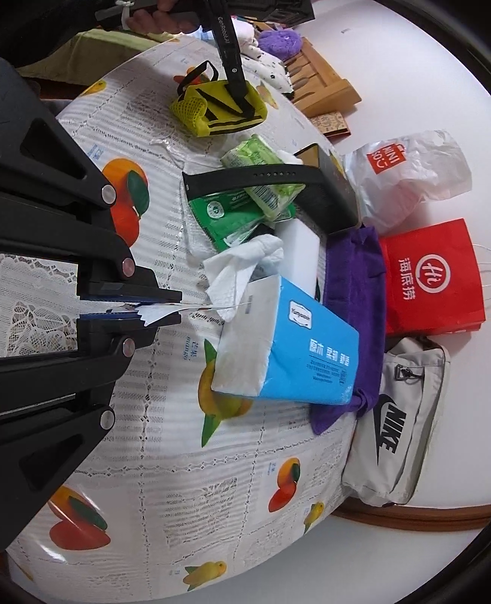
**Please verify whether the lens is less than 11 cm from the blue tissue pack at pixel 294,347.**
no

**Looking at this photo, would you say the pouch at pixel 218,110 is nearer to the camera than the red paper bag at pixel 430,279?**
yes

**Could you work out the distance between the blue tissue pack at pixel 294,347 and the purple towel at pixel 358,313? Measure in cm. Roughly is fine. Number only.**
29

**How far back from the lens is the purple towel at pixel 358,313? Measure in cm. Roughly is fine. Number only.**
38

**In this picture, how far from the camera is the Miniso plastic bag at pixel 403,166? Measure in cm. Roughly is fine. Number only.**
33

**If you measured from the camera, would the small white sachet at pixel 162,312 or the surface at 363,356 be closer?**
small white sachet at pixel 162,312

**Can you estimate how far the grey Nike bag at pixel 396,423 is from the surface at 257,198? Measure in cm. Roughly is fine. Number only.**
43

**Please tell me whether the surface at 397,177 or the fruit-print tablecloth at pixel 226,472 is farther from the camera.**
surface at 397,177

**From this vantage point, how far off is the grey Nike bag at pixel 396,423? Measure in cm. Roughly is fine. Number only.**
31

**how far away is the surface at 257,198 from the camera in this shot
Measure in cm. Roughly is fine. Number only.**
19

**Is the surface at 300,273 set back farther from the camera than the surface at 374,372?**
no

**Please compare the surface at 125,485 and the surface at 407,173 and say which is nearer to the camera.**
surface at 125,485

